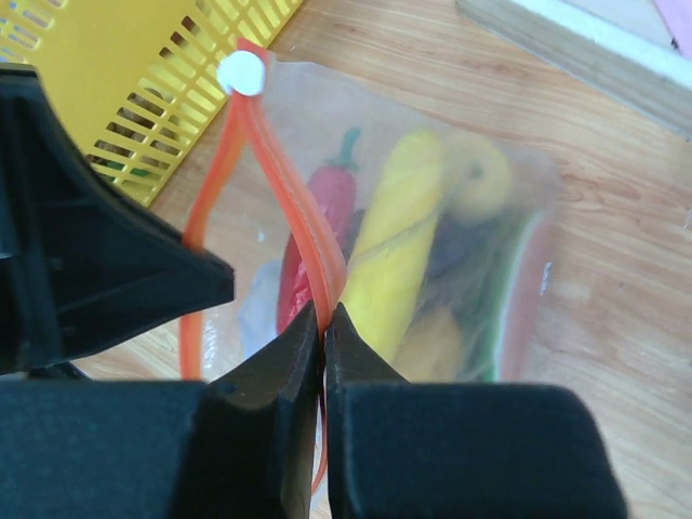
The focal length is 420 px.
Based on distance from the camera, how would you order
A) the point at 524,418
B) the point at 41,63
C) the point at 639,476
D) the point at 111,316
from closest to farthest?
the point at 524,418 < the point at 111,316 < the point at 41,63 < the point at 639,476

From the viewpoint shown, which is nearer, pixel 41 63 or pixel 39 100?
pixel 39 100

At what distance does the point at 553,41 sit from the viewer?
1.019 ft

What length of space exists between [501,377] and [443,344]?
49 mm

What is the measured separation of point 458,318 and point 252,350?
0.194 meters

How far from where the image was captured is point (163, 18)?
1.013ft

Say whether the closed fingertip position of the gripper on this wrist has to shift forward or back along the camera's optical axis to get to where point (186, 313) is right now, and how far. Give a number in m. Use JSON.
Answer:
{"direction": "forward", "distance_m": 0.046}

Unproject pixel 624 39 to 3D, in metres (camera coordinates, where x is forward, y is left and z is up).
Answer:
(0.274, -0.185, 0.143)

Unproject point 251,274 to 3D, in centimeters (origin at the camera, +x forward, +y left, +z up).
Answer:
(40.6, 8.8, -1.7)

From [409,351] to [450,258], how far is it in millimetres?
81

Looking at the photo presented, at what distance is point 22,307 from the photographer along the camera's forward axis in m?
0.140

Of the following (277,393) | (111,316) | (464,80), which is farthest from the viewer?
(464,80)

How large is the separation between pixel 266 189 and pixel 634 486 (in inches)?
14.81

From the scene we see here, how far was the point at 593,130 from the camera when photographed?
1.057 feet

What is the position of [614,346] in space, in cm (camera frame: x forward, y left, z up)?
(30.2, -19.7, -6.5)

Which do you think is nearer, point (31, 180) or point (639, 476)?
point (31, 180)

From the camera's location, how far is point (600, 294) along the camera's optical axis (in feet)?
1.011

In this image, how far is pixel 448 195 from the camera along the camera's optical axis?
34.3 cm

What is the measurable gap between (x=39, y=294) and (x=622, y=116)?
380 millimetres

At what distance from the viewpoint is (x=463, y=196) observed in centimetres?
33.8

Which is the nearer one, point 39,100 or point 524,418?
point 524,418

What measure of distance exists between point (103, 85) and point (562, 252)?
36.8 centimetres

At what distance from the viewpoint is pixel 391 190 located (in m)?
0.364

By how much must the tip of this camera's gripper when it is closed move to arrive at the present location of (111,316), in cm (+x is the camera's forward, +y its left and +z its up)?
(2.3, 8.9, -0.5)

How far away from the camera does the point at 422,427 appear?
31 millimetres

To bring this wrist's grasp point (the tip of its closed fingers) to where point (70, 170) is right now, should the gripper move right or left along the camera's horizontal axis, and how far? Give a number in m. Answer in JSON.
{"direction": "left", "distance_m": 0.082}

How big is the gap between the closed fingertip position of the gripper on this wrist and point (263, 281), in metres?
0.262
